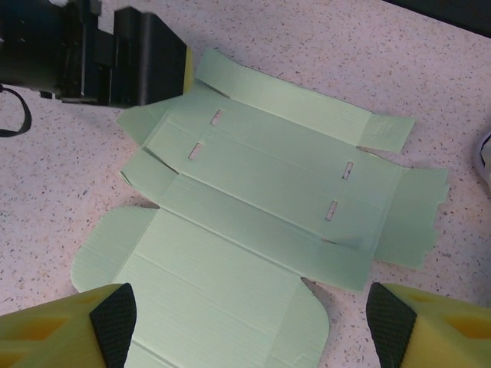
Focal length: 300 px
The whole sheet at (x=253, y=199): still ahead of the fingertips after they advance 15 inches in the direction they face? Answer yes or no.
no
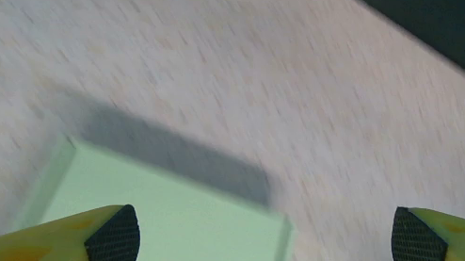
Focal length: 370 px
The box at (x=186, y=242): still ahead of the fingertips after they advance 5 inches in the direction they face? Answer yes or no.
no
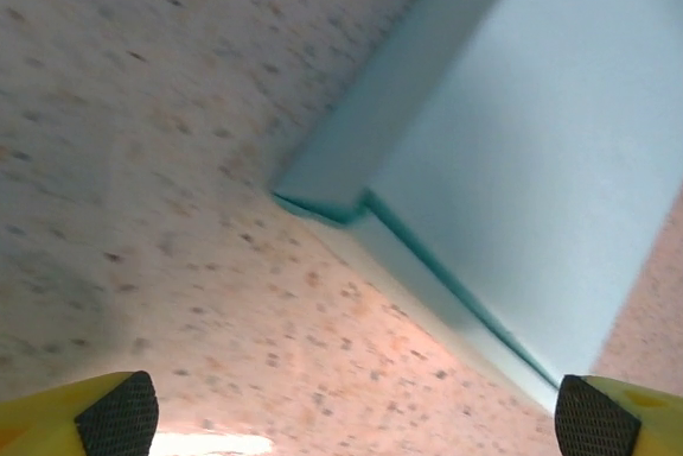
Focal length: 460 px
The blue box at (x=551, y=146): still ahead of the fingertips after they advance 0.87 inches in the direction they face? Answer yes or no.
yes
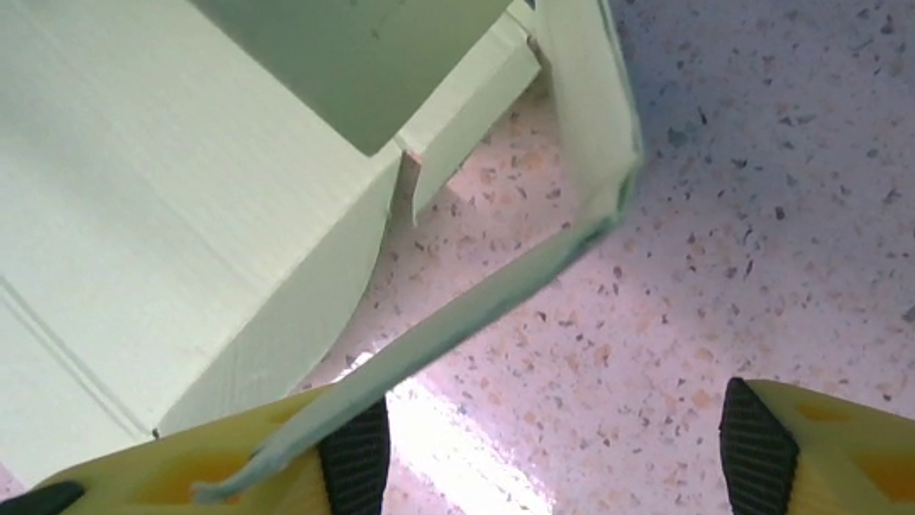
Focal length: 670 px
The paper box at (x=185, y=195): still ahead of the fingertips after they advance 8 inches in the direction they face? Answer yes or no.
no
